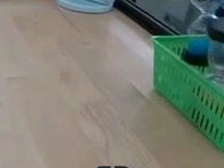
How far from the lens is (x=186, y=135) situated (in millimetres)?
349

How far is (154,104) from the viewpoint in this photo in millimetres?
393

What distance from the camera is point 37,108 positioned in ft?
1.137

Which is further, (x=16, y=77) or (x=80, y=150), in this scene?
(x=16, y=77)

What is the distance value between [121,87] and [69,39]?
140 mm

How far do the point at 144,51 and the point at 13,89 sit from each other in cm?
21.4

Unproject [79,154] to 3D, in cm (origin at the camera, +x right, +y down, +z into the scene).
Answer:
(-2.8, 6.0, 29.7)

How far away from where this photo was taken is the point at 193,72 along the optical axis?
34.7 cm

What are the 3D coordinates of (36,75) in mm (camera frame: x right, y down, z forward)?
(-87, -9, 405)

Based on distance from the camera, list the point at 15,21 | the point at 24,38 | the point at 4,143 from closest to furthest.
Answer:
the point at 4,143 → the point at 24,38 → the point at 15,21

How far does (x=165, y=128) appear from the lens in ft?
1.166

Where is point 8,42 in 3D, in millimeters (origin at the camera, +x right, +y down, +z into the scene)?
(-140, -56, 473)

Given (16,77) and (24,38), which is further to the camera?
(24,38)

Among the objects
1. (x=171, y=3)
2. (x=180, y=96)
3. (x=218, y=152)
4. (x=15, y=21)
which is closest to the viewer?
(x=218, y=152)

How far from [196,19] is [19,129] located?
20.9cm

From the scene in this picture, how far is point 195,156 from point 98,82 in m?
0.146

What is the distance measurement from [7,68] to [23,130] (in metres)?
0.121

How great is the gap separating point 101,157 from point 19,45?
0.237 meters

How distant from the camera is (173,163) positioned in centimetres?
30.9

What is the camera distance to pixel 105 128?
0.338 meters

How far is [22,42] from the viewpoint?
0.480 meters

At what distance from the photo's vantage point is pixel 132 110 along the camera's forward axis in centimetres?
37.4

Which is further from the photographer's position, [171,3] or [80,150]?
[171,3]
